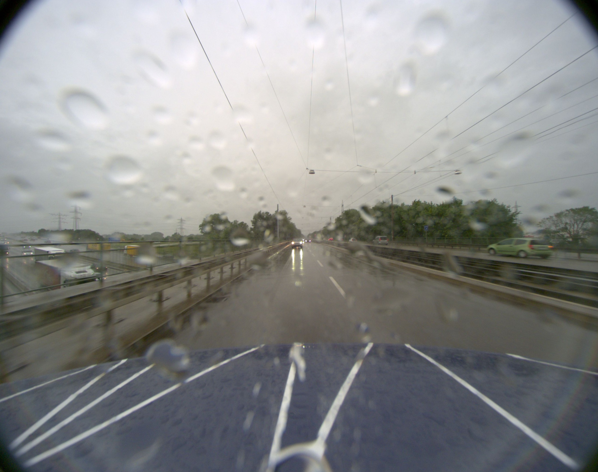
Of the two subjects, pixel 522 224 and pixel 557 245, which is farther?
pixel 522 224

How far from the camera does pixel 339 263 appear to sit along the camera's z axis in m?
12.6

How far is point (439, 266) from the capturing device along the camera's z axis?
35.5 ft

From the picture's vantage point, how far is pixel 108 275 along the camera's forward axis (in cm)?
733

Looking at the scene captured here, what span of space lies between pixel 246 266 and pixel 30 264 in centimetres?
746

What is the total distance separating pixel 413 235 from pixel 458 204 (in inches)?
402

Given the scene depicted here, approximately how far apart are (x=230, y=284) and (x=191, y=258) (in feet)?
22.8

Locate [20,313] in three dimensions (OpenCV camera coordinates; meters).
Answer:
(-6.07, 1.62, 4.55)

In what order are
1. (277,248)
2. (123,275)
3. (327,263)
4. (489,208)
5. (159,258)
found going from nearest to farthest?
(123,275) → (159,258) → (327,263) → (277,248) → (489,208)

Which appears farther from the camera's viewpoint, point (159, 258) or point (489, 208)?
point (489, 208)

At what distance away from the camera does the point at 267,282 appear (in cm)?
782

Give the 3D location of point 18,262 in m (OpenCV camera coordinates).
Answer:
(-6.60, 0.56, 4.92)

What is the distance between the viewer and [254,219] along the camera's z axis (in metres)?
69.7

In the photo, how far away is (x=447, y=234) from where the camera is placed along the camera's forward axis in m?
37.3

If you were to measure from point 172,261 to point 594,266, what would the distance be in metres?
22.3

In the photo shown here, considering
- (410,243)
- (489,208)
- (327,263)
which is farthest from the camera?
(489,208)

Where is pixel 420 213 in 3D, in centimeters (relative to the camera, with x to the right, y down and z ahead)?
(2731, -563, 4774)

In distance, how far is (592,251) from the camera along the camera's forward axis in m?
13.6

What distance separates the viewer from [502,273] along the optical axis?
321 inches

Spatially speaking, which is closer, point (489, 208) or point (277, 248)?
point (277, 248)

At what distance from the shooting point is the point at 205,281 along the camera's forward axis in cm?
766

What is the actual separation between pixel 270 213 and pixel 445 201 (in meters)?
48.9

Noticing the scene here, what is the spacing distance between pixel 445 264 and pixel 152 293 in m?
12.0
